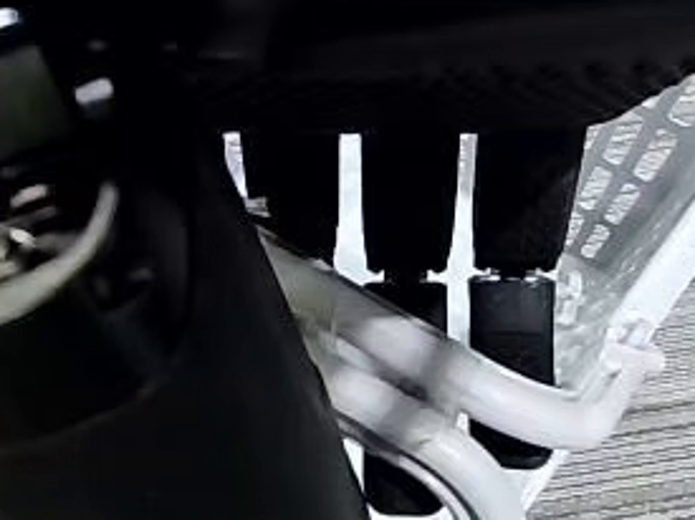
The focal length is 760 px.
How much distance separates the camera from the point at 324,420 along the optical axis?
0.069 metres

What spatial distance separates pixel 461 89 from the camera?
0.210 feet

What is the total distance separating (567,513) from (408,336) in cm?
53.9

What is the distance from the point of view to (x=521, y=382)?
0.329 ft

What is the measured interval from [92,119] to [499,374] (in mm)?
64

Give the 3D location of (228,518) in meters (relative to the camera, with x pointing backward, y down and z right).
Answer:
(-0.062, 0.022, -0.010)

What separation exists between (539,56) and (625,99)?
0.013m

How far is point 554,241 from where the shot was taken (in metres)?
0.122

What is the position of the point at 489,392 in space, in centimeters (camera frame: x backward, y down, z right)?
(-9.8, 1.7, 1.9)

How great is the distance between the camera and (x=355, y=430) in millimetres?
99

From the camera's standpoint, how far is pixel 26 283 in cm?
4.8

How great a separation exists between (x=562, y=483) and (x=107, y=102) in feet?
1.952

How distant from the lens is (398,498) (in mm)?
106

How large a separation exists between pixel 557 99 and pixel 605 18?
0.012 metres

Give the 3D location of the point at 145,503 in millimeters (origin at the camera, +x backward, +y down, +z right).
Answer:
(-58, 19, -16)

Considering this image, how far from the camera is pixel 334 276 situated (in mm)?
102

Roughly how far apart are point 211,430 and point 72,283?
0.053 ft

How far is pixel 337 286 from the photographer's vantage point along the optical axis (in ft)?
0.327
